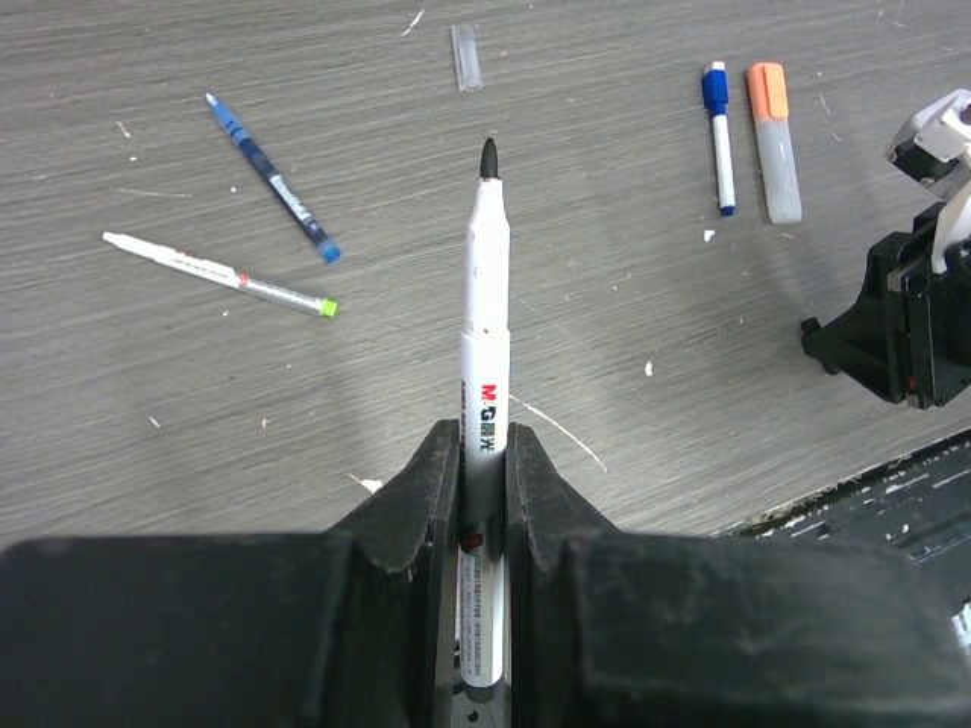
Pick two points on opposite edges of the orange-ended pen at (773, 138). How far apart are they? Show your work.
True size ≈ 11.6 cm
Edges: (764, 63), (784, 223)
Size in pixels = √((784 − 764)² + (223 − 63)²) = 161 px
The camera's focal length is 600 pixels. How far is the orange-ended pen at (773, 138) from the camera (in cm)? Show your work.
Distance = focal length × true size ÷ size in pixels = 600 × 11.6 ÷ 161 = 43.2 cm
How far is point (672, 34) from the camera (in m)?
0.423
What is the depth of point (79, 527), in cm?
30.4
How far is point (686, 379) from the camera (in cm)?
39.2
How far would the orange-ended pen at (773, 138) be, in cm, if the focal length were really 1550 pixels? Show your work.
Distance = focal length × true size ÷ size in pixels = 1550 × 11.6 ÷ 161 = 111.7 cm
